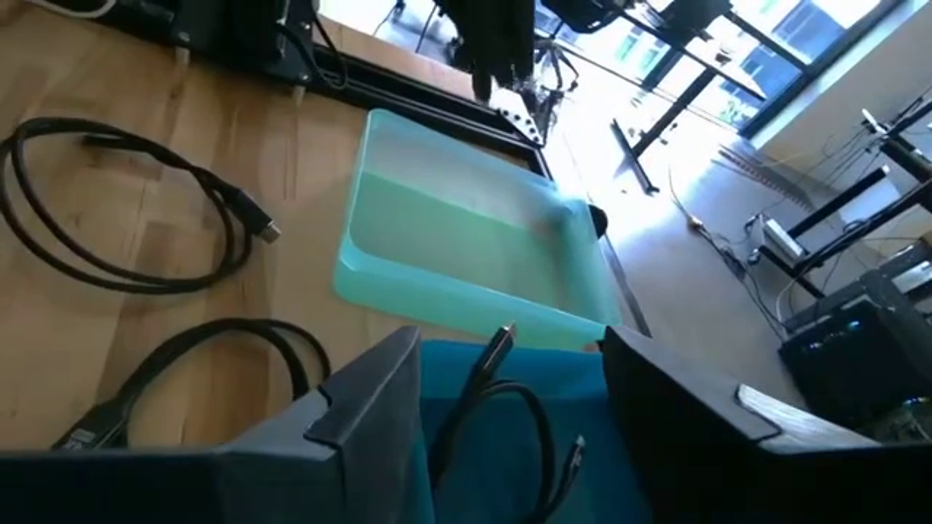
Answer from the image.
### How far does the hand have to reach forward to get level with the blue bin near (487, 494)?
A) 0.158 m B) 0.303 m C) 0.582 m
A

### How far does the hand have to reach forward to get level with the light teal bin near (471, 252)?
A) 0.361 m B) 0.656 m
A

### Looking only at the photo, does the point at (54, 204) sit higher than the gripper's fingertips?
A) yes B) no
A

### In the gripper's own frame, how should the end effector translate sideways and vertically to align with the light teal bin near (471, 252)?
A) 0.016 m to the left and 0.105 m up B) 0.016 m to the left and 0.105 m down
B

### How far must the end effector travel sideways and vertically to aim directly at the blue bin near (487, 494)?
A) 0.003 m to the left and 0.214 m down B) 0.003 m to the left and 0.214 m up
A

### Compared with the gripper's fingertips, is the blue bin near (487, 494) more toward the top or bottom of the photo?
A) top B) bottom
B

